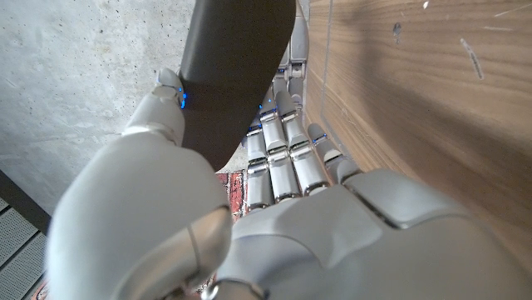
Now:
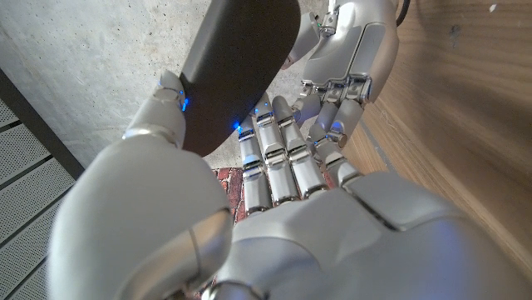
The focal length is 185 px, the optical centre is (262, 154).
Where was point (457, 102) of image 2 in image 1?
[404, 93]
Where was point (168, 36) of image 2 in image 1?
[122, 35]
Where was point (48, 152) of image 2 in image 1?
out of view
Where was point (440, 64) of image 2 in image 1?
[388, 60]
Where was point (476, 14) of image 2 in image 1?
[413, 11]
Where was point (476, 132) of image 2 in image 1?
[421, 120]
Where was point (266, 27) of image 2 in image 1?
moved
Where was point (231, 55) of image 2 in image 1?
moved
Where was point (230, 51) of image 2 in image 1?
moved
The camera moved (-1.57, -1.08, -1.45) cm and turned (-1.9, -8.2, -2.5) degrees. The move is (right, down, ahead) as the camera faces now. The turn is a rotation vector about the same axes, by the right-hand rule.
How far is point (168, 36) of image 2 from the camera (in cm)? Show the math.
In image 1: (122, 35)
Lens distortion: small, but non-square pixels can throw off triangulation
Depth ≈ 82.6 cm
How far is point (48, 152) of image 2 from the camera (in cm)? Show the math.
In image 1: out of view, so can't triangulate
Depth ≈ 174.5 cm
